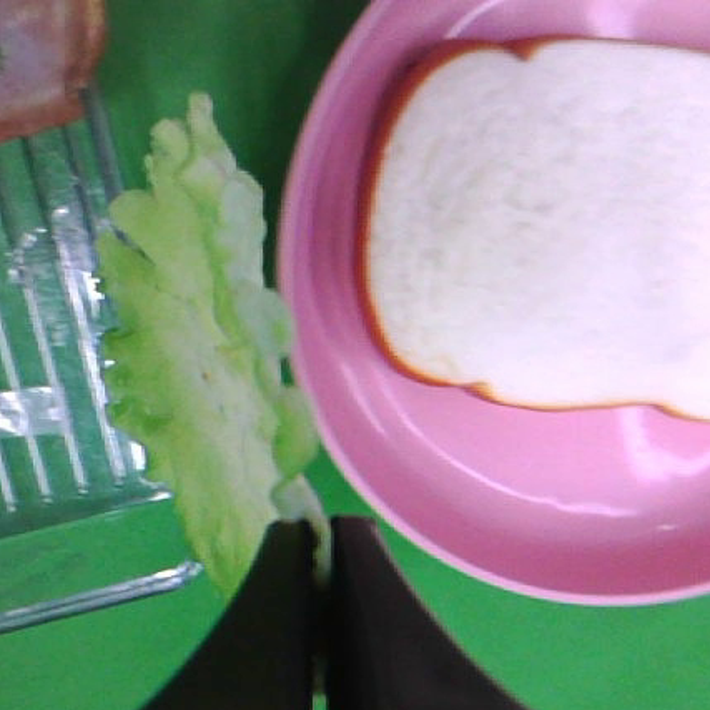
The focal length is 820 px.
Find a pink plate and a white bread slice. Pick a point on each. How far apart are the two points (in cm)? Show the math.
Pink plate: at (626, 506), depth ≈ 26.0 cm
White bread slice: at (596, 215), depth ≈ 22.0 cm
Gap across the image ≈ 8.8 cm
Depth gap = 26.0 − 22.0 = 4.0 cm
Total distance = √(gap across the image² + depth gap²) = √(8.8² + 4.0²) = 9.7 cm
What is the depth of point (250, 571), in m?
0.099
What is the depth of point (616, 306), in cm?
22.8
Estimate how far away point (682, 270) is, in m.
0.226
